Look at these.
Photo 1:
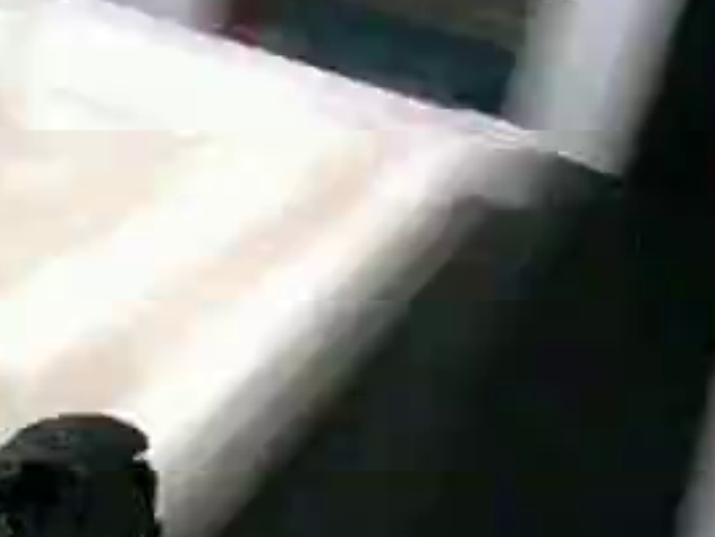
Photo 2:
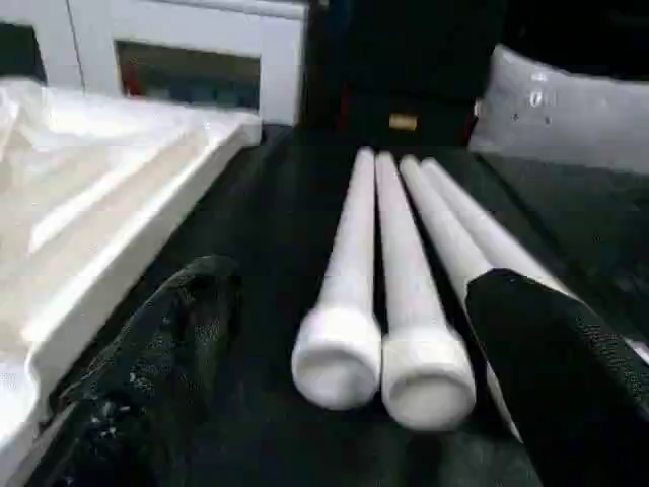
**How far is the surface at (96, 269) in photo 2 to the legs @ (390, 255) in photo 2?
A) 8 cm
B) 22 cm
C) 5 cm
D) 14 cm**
B) 22 cm

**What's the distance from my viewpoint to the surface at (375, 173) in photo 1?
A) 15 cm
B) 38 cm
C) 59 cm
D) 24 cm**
C) 59 cm

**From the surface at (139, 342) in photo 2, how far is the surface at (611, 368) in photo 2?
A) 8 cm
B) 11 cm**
A) 8 cm

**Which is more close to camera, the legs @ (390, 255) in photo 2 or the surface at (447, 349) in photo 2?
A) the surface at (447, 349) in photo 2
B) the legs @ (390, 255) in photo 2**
A) the surface at (447, 349) in photo 2

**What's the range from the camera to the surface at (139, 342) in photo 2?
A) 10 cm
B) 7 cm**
B) 7 cm

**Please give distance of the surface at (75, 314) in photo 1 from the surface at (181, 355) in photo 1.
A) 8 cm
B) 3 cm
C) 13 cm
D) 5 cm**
D) 5 cm

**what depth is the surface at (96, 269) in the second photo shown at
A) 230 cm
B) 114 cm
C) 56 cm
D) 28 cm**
D) 28 cm

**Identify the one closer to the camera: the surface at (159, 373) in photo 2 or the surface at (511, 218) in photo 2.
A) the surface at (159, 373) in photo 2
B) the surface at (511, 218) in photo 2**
A) the surface at (159, 373) in photo 2

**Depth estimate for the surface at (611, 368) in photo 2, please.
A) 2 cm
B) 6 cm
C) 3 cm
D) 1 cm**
B) 6 cm

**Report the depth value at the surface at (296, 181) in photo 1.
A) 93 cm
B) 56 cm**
B) 56 cm

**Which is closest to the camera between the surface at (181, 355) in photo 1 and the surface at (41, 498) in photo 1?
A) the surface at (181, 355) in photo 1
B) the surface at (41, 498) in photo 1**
B) the surface at (41, 498) in photo 1

